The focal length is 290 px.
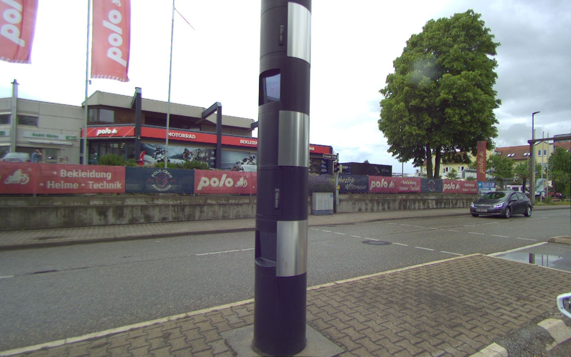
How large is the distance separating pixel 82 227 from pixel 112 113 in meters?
24.6

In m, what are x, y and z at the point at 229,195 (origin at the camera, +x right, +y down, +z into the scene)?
(-2.52, 0.63, 12.73)

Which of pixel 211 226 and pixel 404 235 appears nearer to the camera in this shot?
pixel 404 235

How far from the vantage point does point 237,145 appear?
30278 mm

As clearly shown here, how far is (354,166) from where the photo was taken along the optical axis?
1196 inches

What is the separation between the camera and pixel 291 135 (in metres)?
2.35

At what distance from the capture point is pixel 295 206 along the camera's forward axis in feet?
7.33

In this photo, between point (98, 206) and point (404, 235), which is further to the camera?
point (98, 206)

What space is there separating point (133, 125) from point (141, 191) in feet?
53.2

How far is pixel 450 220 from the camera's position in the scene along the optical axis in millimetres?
13066

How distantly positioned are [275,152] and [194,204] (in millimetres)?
10205

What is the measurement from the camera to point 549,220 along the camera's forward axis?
43.3 ft

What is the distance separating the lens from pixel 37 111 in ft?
91.2

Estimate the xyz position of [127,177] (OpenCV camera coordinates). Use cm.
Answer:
(-585, -11, 1068)

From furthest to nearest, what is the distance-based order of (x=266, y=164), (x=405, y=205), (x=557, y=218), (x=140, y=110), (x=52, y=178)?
(x=140, y=110) > (x=405, y=205) > (x=557, y=218) > (x=52, y=178) > (x=266, y=164)

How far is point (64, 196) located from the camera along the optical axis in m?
9.67

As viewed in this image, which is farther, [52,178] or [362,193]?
[362,193]

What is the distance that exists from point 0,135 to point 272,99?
1423 inches

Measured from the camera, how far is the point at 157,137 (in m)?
26.2

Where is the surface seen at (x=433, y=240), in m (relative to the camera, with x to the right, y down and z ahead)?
(4.06, 1.60, 8.15)

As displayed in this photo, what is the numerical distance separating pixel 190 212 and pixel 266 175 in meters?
10.1

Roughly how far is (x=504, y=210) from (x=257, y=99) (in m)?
18.3

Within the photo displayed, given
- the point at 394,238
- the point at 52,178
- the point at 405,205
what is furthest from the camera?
the point at 405,205
